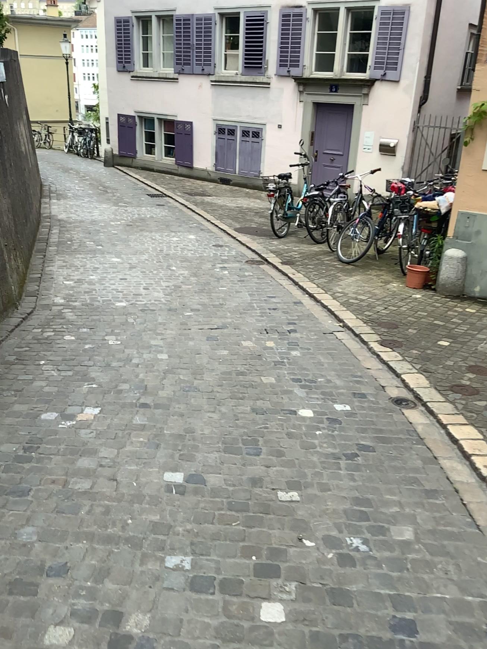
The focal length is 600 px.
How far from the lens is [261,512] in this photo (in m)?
2.62

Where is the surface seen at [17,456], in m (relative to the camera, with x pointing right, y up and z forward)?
(-1.10, -0.65, 2.91)

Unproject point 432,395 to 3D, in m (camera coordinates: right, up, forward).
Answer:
(1.27, -0.48, 4.04)

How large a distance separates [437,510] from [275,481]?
2.49 feet

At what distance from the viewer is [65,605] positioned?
199cm

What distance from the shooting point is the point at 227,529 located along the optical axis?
2.49 meters

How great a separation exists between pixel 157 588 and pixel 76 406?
5.30 ft

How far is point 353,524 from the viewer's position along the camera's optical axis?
260 cm

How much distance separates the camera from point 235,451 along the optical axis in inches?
124

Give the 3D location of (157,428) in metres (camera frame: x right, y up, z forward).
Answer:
(-0.48, -0.58, 3.31)

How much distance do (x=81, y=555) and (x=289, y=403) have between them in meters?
1.83

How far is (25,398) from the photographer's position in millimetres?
3575

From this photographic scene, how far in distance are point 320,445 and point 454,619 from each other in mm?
1285

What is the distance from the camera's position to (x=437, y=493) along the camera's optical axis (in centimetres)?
290

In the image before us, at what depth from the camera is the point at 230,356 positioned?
4501 mm

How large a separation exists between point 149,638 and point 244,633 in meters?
0.31

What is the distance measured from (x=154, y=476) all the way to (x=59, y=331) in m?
2.27

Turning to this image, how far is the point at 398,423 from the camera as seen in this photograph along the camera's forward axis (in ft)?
11.9
